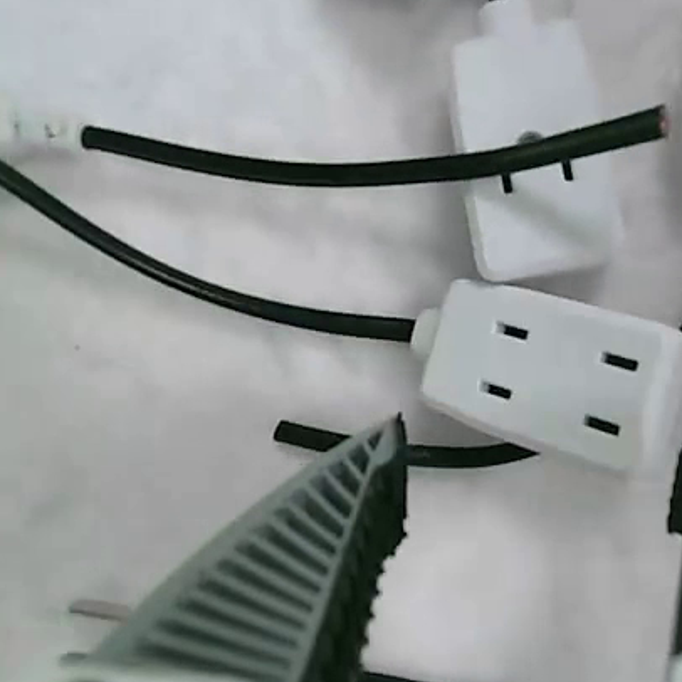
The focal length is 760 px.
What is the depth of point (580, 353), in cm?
12.8
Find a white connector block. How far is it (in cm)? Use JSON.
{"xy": [545, 220], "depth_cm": 13.4}
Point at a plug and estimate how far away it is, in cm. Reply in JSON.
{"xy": [545, 372], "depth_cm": 13.1}
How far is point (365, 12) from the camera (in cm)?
14.7
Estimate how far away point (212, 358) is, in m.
0.159
